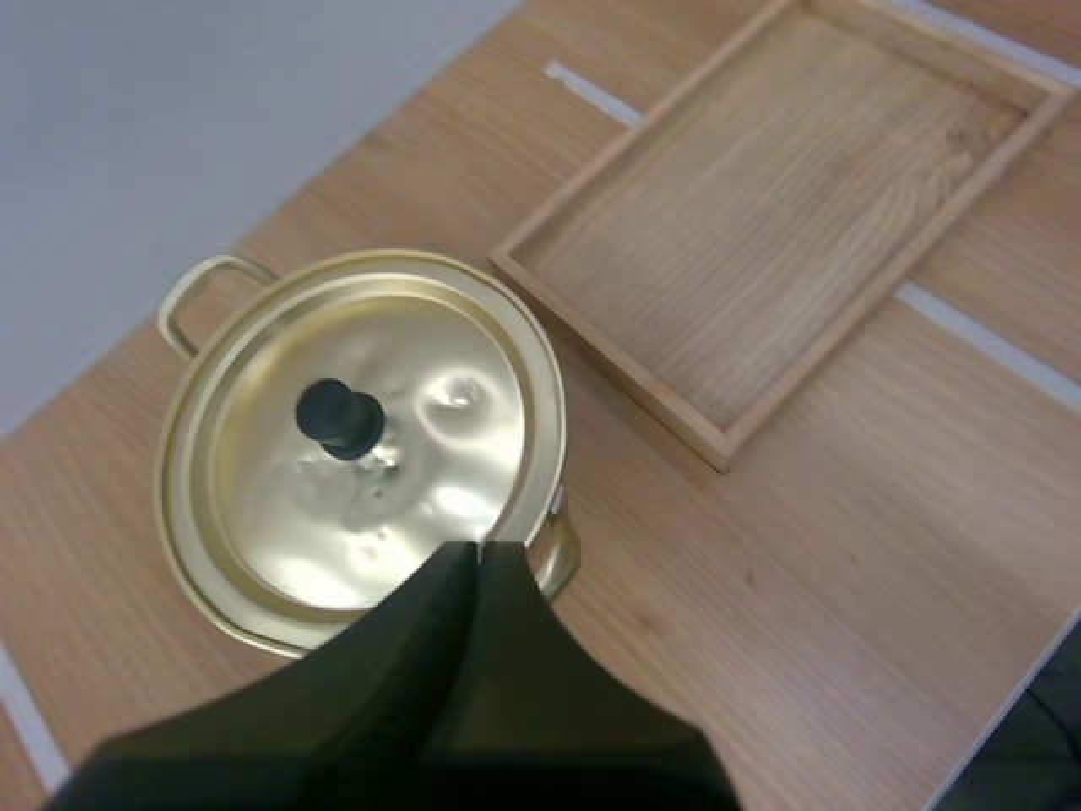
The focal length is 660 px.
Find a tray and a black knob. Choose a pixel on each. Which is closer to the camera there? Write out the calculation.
Tray: pixel (715, 254), depth ≈ 33.7 cm
Black knob: pixel (343, 418), depth ≈ 23.4 cm
Comparison: 23.4 < 33.7
Closer: black knob
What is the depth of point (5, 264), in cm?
41.9
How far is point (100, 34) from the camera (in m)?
0.491
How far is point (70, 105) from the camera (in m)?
0.468
